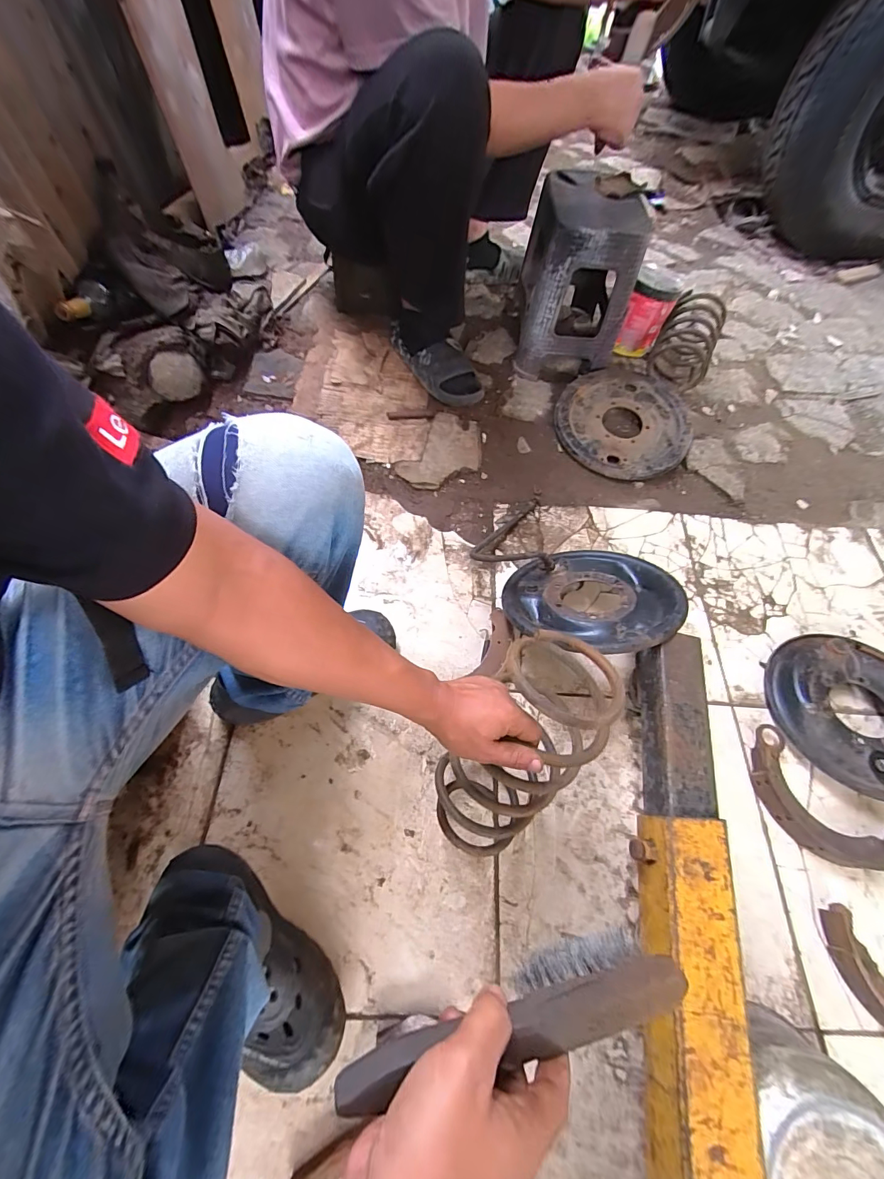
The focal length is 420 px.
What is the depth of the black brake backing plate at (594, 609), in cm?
69.1
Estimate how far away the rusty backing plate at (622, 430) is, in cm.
97.7
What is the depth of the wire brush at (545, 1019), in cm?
26.8
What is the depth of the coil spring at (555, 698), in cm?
48.1
